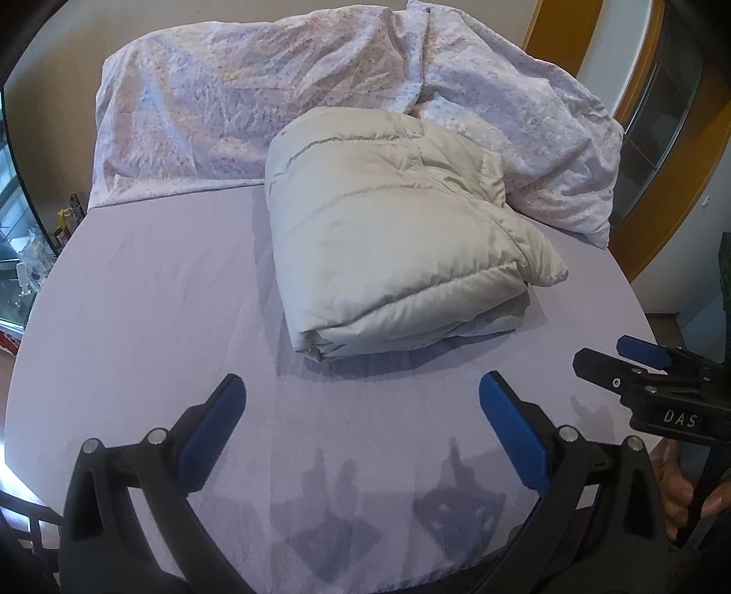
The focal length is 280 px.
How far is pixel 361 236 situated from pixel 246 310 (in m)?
0.14

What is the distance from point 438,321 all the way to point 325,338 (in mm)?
82

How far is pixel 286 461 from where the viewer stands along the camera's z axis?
0.19 meters

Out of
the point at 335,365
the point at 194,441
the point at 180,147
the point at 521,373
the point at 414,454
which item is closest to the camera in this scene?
the point at 194,441

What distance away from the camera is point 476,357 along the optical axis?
0.28m

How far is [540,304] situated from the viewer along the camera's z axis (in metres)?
0.35

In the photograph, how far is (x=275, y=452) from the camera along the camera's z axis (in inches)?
7.53

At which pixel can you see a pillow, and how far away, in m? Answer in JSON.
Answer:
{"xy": [538, 151], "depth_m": 0.382}

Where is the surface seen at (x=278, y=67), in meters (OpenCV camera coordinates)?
(-0.122, -0.330, 0.285)

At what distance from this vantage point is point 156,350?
0.700ft

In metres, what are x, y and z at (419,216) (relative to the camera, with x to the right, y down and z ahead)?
(0.041, -0.061, 0.199)

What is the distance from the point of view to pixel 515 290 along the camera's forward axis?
8.64 inches

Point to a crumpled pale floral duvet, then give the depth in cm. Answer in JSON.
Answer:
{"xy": [256, 92], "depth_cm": 29.3}

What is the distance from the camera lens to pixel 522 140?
0.38 m

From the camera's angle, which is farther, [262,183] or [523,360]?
[262,183]

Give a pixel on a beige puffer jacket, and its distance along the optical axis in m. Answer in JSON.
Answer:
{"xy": [392, 238], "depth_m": 0.192}

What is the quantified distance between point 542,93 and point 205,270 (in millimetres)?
601

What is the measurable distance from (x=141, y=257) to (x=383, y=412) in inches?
13.10

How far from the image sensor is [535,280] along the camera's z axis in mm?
236

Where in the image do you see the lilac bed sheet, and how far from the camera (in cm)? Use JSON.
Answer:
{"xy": [151, 329], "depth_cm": 22.4}

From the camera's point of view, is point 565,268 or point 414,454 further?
point 565,268
